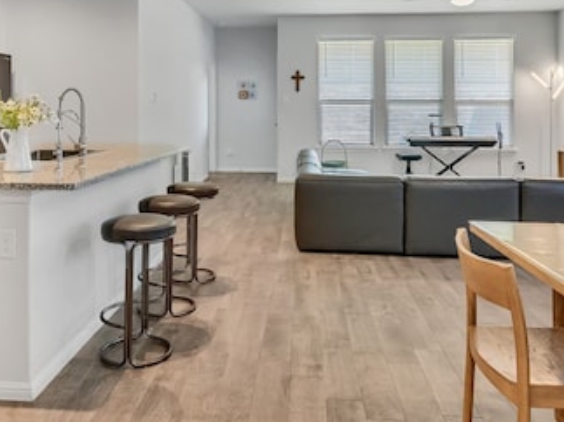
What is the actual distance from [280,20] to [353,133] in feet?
7.20

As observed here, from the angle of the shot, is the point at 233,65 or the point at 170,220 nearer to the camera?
the point at 170,220

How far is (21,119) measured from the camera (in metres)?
2.70

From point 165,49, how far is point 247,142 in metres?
4.28

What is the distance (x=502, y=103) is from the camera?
9111mm

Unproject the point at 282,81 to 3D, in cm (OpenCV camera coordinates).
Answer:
(-1, -213, 920)

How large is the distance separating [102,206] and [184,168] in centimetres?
405

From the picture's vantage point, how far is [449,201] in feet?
15.6

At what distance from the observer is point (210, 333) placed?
128 inches

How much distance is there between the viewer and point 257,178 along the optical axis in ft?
33.0

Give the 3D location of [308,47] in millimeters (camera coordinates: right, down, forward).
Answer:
(419, -2662, 9127)

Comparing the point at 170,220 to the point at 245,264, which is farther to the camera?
the point at 245,264

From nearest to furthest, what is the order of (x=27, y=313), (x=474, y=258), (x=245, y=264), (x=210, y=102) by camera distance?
(x=474, y=258)
(x=27, y=313)
(x=245, y=264)
(x=210, y=102)

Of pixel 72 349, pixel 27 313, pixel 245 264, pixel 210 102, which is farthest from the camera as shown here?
pixel 210 102

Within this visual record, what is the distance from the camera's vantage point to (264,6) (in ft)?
26.8

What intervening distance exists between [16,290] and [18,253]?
6.3 inches

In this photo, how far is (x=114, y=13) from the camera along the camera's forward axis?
226 inches

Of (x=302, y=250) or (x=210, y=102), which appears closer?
(x=302, y=250)

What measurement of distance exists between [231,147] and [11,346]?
873 cm

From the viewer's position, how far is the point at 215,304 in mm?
3708

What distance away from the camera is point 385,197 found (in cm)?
480

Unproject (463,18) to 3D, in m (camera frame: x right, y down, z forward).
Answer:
(2.86, -3.06, 8.92)

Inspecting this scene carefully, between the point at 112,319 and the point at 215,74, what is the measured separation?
8.08 m
